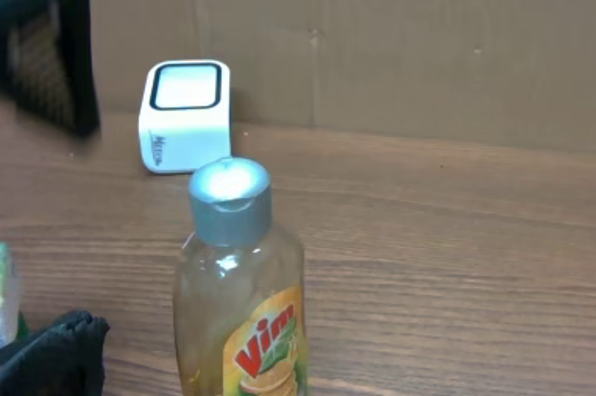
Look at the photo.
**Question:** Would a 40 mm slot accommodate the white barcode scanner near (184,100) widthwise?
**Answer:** No

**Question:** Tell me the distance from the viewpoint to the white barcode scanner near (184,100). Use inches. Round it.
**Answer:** 21

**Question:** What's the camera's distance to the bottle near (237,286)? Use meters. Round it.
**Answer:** 0.20

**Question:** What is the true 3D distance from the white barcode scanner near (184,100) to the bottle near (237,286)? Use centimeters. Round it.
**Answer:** 38

